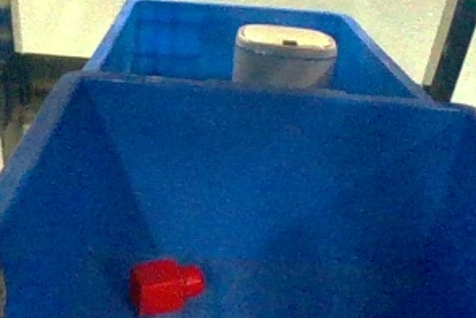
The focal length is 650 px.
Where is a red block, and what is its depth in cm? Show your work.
Location: (165, 286)
Edges: (129, 292), (204, 279)
Apparent span = √((204 - 129)² + (292 - 279)²) = 76 px
Actual span ≈ 6.2 cm
Distance from the camera = focal length · actual span / apparent span = 650 · 6.2 / 76 = 53.0 cm
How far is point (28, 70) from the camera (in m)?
0.98
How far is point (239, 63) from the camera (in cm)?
85.5
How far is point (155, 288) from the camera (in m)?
0.52
